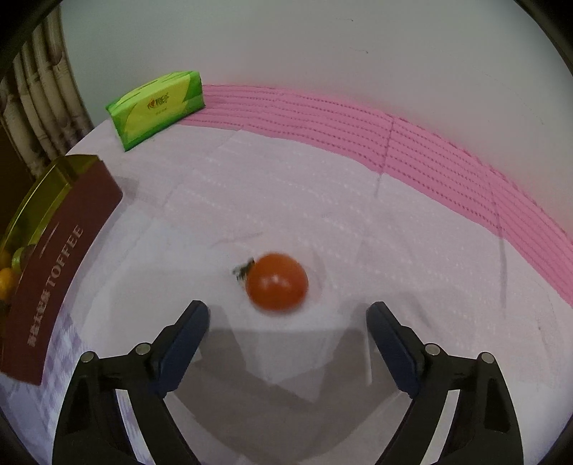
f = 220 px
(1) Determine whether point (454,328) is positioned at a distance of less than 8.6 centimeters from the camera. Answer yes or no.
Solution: no
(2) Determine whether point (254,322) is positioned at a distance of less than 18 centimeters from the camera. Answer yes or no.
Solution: yes
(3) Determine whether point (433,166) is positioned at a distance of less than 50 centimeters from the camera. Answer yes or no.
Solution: yes
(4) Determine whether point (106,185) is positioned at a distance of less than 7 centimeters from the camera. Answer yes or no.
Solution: no
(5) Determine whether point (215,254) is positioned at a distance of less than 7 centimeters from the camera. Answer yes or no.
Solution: no
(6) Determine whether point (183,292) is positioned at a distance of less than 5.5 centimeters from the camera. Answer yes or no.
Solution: no
